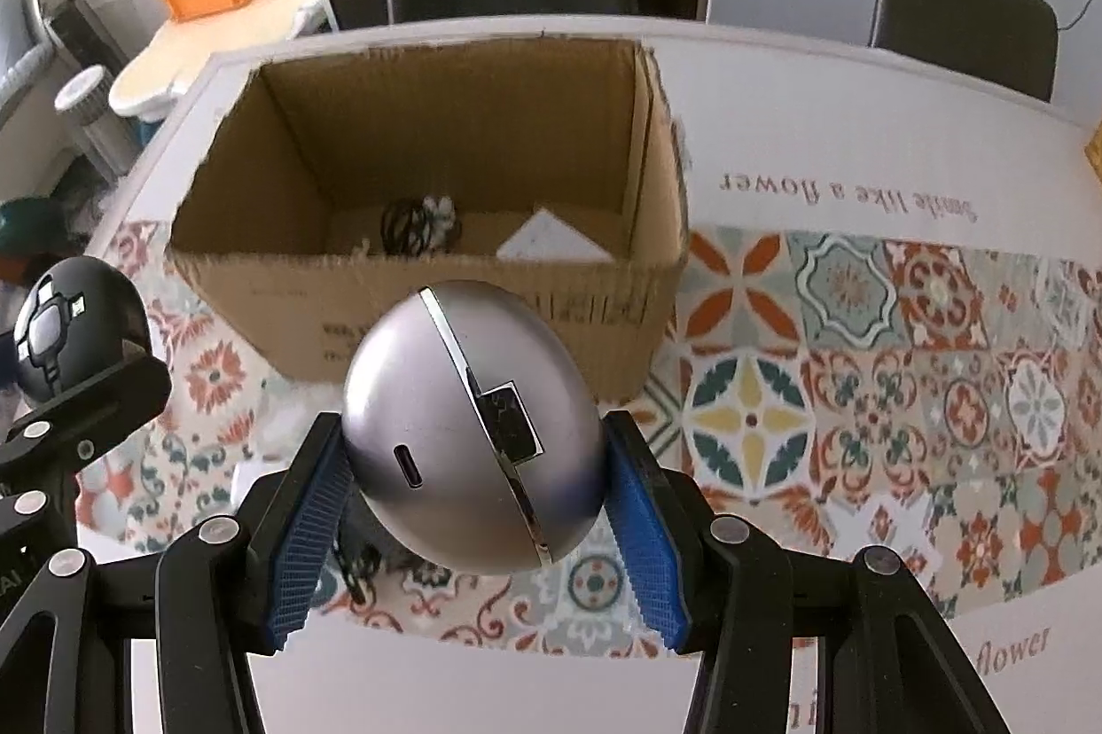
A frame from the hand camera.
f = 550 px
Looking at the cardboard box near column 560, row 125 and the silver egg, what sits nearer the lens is the silver egg.
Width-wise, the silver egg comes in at 5 centimetres.
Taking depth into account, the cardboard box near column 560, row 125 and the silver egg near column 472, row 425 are 26 centimetres apart.
